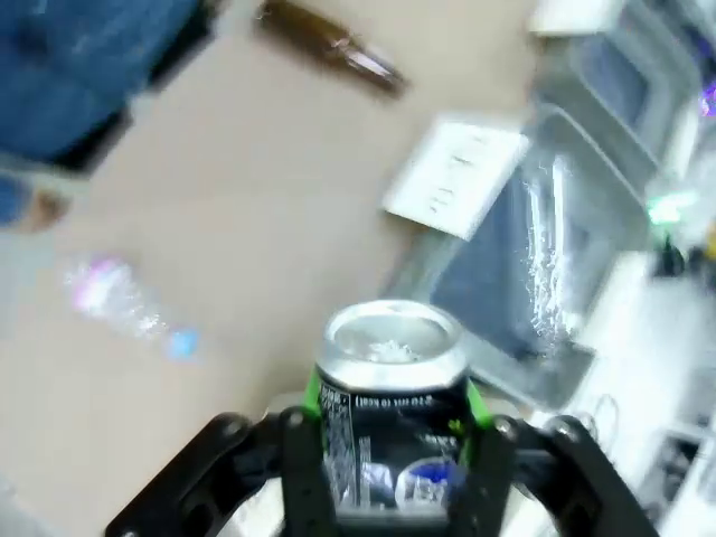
Depth estimate for the spot at pixel 576,248, please.
A) 25 cm
B) 47 cm
C) 14 cm
B

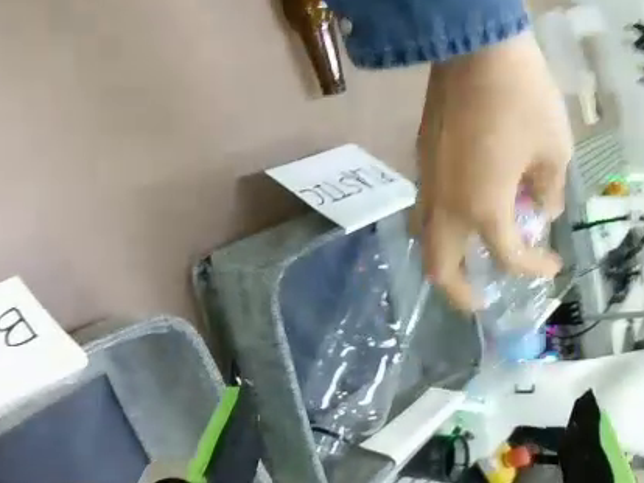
Depth estimate for the spot at pixel 92,137, please.
A) 25 cm
B) 40 cm
C) 63 cm
B

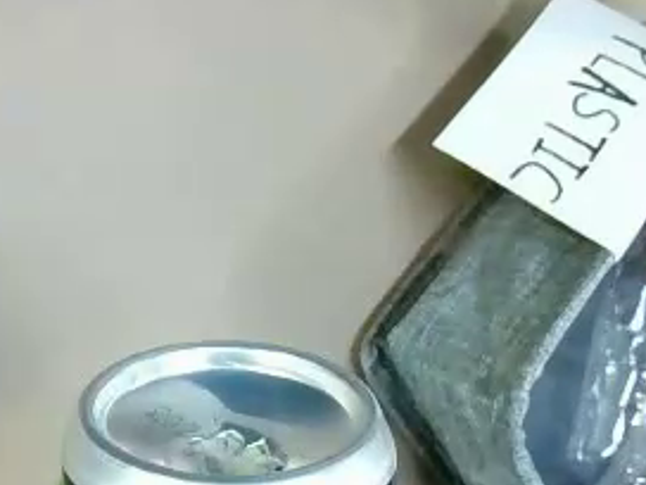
Depth estimate for the spot at pixel 198,300, please.
A) 20 cm
B) 34 cm
B

